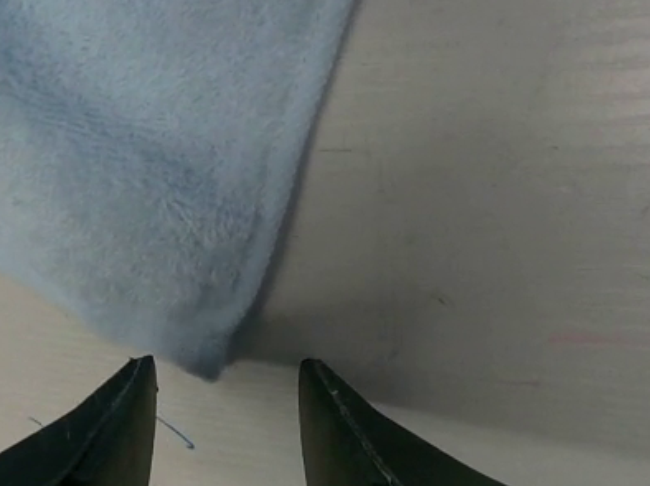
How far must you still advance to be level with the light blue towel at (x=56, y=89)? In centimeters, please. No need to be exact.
4
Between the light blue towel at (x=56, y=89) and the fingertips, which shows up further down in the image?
the fingertips
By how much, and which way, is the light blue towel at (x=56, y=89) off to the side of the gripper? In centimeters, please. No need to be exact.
left 3
